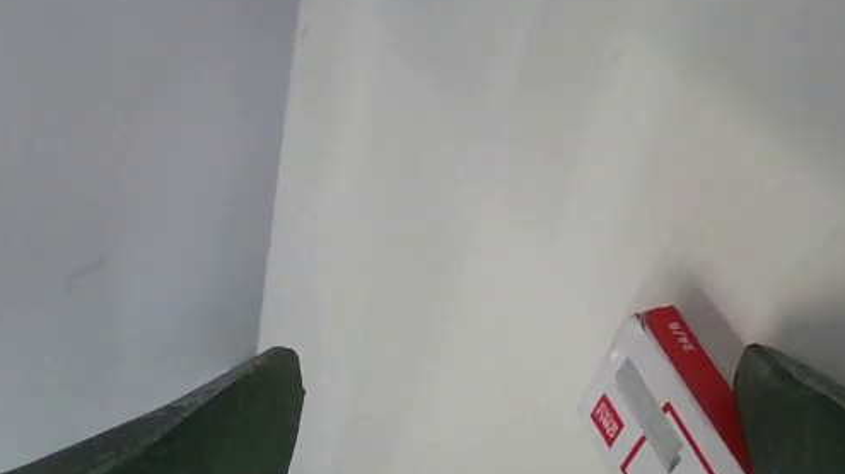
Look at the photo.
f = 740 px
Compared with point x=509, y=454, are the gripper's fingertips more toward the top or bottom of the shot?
top

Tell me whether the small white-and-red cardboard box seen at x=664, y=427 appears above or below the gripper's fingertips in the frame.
below

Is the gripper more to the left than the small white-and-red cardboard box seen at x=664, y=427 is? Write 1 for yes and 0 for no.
1

